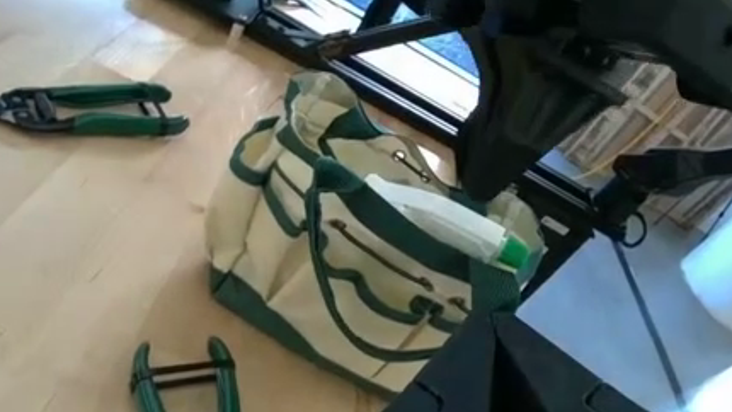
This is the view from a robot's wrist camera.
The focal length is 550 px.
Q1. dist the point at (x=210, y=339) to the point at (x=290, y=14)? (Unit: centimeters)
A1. 50.1

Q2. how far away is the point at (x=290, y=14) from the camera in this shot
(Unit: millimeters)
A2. 727

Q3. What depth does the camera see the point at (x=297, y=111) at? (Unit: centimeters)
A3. 31.3

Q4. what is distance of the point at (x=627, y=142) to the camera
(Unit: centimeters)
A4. 338.9

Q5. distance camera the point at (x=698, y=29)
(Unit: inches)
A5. 6.2

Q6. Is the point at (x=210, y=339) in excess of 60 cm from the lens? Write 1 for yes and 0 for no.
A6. 0

